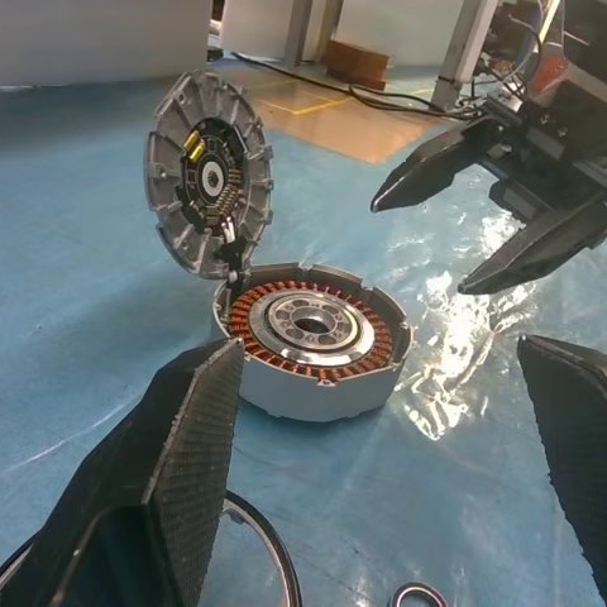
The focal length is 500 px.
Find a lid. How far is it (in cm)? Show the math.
Location: (208, 154)
Edge pixels: (209, 72), (209, 277)
Size in the image = 277 - 72 = 205 px
Real size: about 9.6 cm
Depth = focal length * real size / size in the image = 500 * 9.6 / 205 = 23.4 cm
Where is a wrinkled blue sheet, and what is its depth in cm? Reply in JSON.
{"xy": [56, 300], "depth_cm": 25.2}
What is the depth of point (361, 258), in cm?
37.0
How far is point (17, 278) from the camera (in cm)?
26.0
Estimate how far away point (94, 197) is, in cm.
36.0
